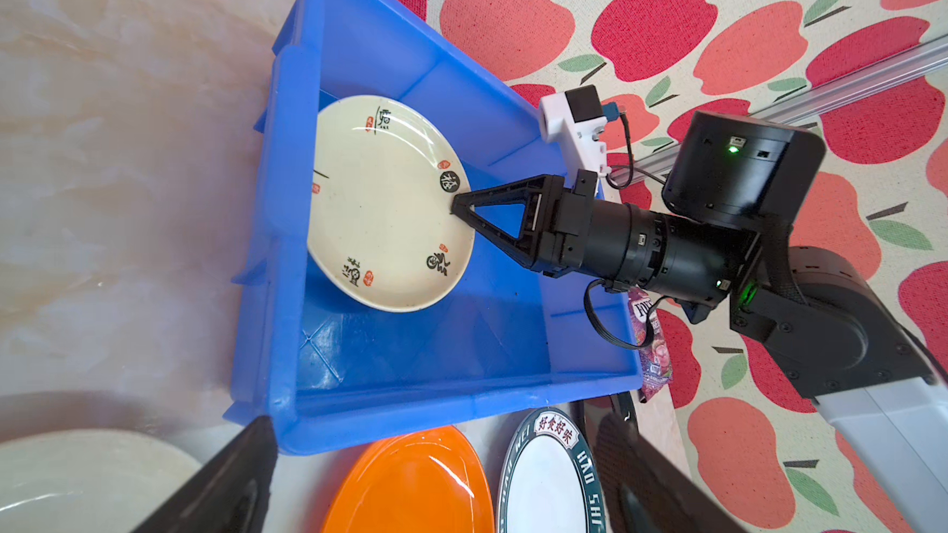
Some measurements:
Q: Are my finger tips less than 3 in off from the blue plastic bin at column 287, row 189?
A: no
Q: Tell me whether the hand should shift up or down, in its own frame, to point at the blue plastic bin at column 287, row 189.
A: up
